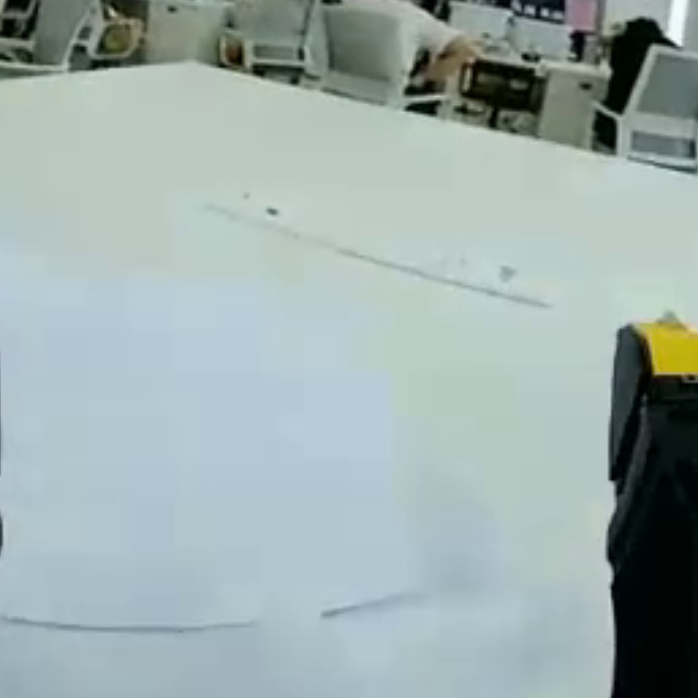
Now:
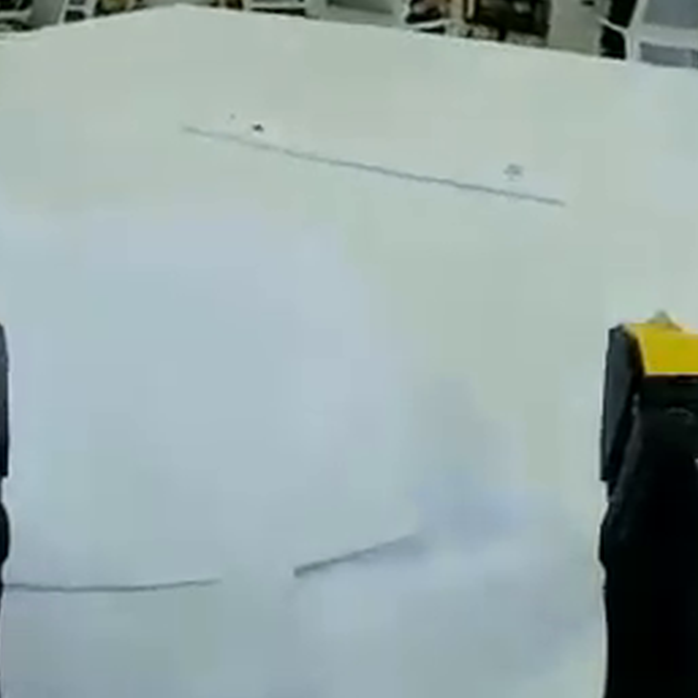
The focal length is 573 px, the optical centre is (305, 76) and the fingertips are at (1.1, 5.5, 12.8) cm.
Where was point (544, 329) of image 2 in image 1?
[533, 424]
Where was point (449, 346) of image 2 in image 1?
[448, 435]
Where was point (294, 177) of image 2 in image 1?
[297, 257]
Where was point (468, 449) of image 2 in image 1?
[462, 526]
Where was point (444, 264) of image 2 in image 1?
[441, 359]
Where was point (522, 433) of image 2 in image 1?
[515, 514]
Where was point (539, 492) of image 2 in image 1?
[531, 566]
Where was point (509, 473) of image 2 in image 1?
[502, 549]
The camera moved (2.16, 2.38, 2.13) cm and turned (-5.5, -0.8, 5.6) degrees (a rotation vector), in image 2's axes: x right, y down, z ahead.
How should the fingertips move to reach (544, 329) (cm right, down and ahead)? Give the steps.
Same point in image 1: (533, 424)
Lens distortion: too large to triangulate
Estimated depth ≈ 21.9 cm
Right of the camera ≈ 10.6 cm
Down from the camera ≈ 11.2 cm
Offset = (right, down, depth) − fingertips = (10.6, 11.2, 21.9) − (1.1, 5.5, 12.8) = (9.5, 5.7, 9.1) cm
Between the fingers? no
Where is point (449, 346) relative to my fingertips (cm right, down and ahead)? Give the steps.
Same point in image 1: (448, 435)
Lens distortion: too large to triangulate
Estimated depth ≈ 21.0 cm
Right of the camera ≈ 5.9 cm
Down from the camera ≈ 11.0 cm
Offset = (right, down, depth) − fingertips = (5.9, 11.0, 21.0) − (1.1, 5.5, 12.8) = (4.8, 5.5, 8.2) cm
Between the fingers? no
